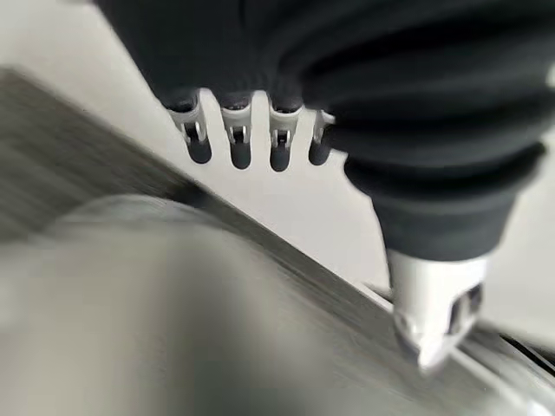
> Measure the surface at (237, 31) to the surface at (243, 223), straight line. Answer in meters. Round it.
The actual distance between the surface at (237, 31) and the surface at (243, 223) is close to 0.54 meters.
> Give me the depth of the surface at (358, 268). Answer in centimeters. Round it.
The surface at (358, 268) lies at roughly 62 centimeters from the camera.
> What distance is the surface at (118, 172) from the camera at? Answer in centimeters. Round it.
The distance from the camera to the surface at (118, 172) is 54 centimeters.
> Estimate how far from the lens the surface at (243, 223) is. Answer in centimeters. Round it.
From where the picture was taken, the surface at (243, 223) is about 59 centimeters away.
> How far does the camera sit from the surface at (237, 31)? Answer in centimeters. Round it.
Relative to the camera, the surface at (237, 31) sits at a depth of 6 centimeters.
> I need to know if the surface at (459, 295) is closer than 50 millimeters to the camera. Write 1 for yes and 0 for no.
0
